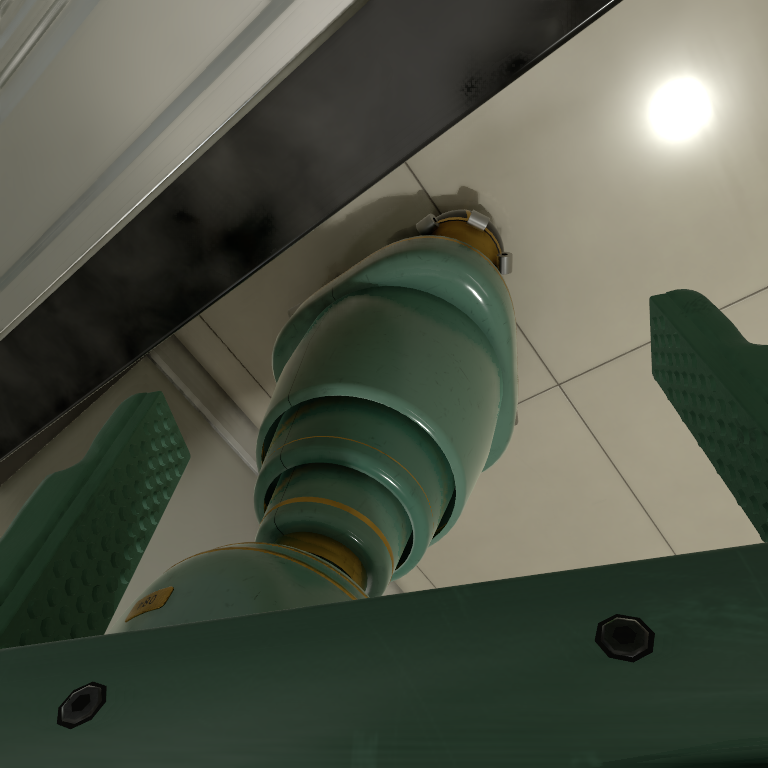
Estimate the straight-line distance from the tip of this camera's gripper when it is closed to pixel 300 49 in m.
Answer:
0.29

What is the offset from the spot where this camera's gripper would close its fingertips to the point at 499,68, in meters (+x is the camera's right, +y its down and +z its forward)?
(0.057, -0.166, 0.196)

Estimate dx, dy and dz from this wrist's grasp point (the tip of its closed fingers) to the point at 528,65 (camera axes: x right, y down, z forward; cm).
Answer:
(7.1, -16.6, 19.2)

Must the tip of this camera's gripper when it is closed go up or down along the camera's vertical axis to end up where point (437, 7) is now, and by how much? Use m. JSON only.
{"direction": "up", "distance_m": 0.194}

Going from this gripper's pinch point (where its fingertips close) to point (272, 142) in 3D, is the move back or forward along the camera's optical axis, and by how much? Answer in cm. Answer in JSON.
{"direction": "forward", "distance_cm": 24.6}

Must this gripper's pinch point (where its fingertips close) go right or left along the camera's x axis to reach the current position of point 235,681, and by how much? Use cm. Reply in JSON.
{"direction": "left", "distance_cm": 1.8}

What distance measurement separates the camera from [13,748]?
6.0 centimetres

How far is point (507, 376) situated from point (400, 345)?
0.860 feet

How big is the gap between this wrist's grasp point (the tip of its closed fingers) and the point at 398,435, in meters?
0.70

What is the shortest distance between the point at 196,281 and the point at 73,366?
0.15 m

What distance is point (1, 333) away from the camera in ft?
1.75

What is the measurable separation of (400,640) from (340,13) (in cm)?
36.7

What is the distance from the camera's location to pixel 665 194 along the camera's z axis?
1.14 metres

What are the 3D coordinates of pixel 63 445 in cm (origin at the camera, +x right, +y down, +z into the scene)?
(-59.6, 11.4, 122.8)

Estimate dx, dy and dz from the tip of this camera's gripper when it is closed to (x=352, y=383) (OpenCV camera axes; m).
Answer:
(-0.045, 0.000, 0.713)

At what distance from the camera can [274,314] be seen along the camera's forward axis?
57.65 inches

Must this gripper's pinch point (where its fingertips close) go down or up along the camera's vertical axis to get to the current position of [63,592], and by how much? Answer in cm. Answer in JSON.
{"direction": "down", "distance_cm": 3.5}

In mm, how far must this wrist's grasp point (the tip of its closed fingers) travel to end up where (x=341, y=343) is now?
793

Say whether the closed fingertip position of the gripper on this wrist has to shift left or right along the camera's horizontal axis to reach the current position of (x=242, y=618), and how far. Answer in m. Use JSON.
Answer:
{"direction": "left", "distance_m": 0.019}

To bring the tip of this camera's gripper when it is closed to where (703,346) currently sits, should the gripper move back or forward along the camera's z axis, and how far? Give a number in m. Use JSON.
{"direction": "back", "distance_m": 0.035}
